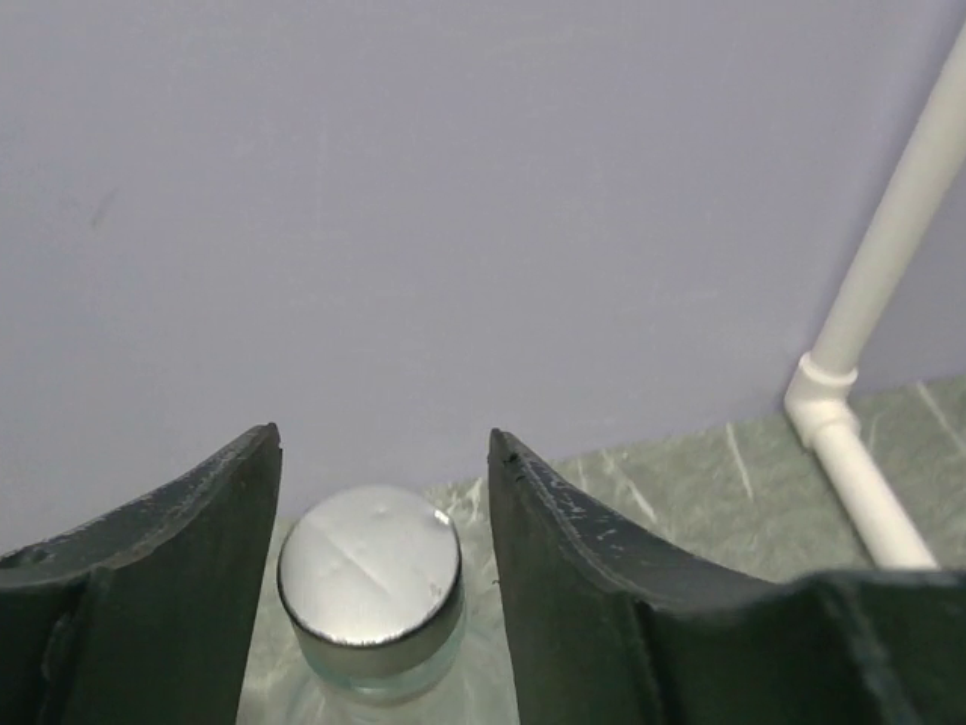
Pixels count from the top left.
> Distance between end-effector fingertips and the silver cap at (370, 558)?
Around 3.8 cm to the silver cap at (370, 558).
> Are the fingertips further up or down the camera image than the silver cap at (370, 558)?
In the camera image, the fingertips appear further up.
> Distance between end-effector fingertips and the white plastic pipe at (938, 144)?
Around 33.2 cm to the white plastic pipe at (938, 144).
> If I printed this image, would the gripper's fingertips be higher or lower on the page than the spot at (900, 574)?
In the image, the gripper's fingertips appear higher than the spot at (900, 574).
